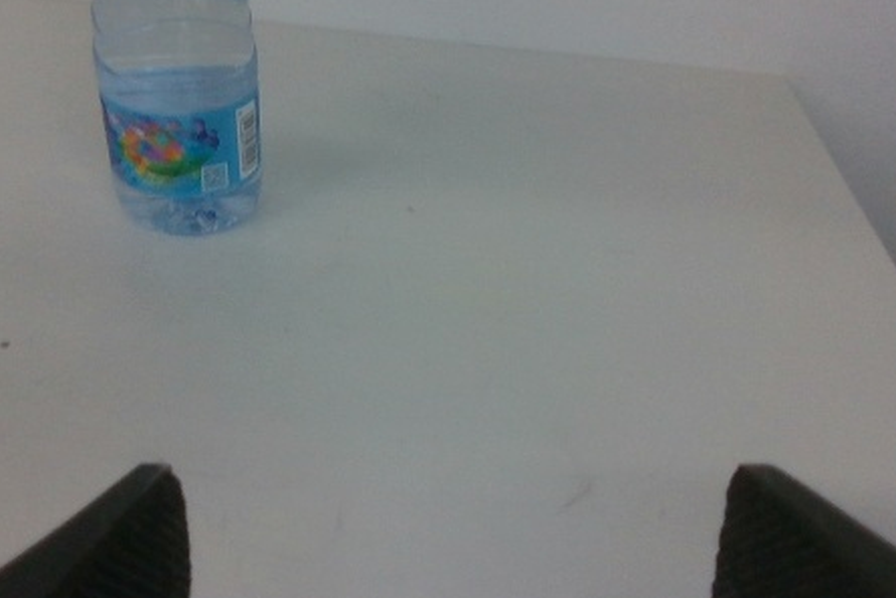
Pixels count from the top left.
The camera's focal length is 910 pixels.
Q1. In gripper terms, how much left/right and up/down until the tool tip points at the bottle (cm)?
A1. Correction is 10.0 cm to the left and 2.9 cm up.

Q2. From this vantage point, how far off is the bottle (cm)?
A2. About 35.9 cm from the camera.

